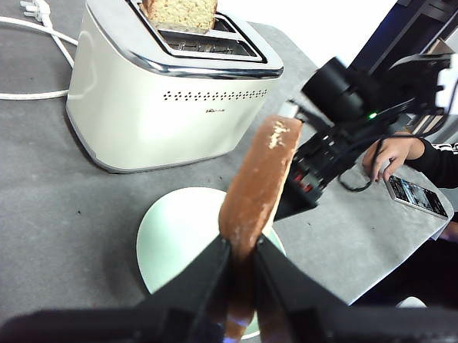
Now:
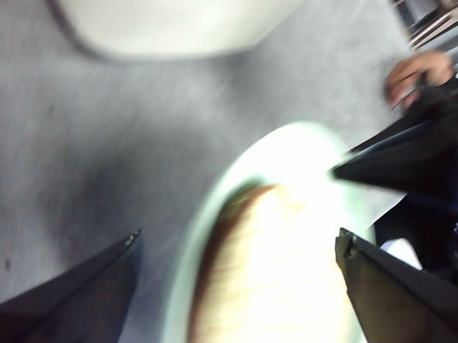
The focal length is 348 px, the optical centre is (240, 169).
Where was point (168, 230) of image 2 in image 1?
hidden
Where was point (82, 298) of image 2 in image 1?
on the gripper
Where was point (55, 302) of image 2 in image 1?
on the gripper
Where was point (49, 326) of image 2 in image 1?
on the gripper
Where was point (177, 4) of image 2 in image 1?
[161, 124]
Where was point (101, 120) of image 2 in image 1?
[116, 214]
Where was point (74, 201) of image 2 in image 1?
[95, 273]
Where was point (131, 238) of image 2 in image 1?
on the gripper
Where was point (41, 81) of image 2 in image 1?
[73, 192]
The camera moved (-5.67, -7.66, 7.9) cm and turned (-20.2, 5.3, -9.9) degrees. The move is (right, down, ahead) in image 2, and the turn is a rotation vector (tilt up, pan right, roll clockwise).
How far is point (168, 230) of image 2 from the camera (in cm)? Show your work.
Match in image 1: hidden, so can't triangulate
Depth by eye: about 32.2 cm
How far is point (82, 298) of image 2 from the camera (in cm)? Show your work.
Match in image 1: it moves with the camera, so can't triangulate
Depth by eye: about 8.9 cm
